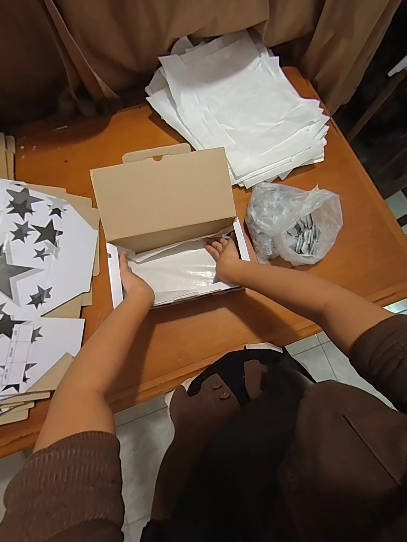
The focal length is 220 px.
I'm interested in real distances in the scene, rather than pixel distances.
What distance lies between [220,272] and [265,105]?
527mm

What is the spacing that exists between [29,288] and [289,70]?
3.119 ft

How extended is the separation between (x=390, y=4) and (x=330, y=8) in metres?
0.15

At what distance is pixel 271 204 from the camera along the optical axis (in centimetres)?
51.0

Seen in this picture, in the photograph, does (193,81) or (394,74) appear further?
(394,74)

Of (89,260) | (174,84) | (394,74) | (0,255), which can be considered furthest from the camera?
(394,74)

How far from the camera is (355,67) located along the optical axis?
0.69 metres

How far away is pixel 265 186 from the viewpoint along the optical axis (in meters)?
0.54

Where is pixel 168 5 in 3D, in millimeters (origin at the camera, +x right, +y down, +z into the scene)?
(-75, -569, 478)

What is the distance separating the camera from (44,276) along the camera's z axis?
484mm

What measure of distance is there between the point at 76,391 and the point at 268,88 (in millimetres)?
838

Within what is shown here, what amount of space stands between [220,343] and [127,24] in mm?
758

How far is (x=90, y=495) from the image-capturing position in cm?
16.7

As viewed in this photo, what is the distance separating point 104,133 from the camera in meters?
0.65

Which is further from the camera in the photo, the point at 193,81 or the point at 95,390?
the point at 193,81

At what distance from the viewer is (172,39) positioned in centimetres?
56.6

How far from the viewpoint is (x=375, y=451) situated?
159 millimetres

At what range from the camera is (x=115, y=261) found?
0.46 metres

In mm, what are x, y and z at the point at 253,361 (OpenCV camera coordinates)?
(84, 152, 377)

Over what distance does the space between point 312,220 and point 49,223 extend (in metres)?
0.62

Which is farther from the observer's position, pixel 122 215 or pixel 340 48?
pixel 340 48

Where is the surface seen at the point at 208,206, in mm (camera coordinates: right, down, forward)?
(11, -144, 496)

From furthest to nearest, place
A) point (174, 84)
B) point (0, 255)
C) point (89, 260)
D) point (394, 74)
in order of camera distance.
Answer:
point (394, 74) → point (174, 84) → point (89, 260) → point (0, 255)
